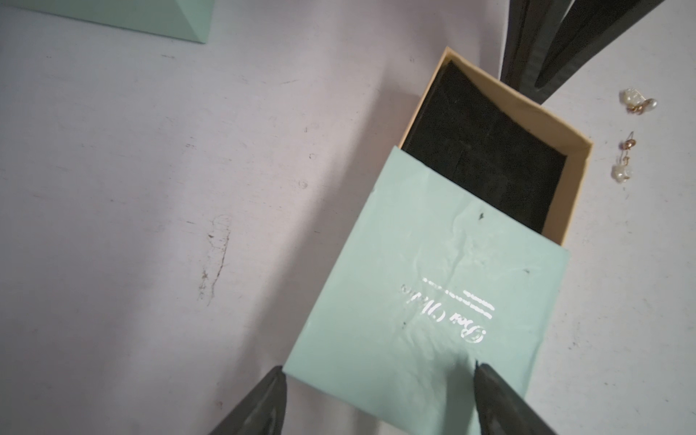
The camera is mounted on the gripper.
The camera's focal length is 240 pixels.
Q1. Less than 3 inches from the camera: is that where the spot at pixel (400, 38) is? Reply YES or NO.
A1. NO

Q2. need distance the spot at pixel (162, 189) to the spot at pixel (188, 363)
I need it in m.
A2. About 0.077 metres, straight-line.

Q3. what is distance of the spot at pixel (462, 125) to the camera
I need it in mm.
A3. About 132 millimetres from the camera.

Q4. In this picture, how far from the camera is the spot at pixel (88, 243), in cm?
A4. Close to 11.0 centimetres.

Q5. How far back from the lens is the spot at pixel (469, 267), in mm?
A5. 100 millimetres.

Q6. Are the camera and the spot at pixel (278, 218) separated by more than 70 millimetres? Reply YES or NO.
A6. YES

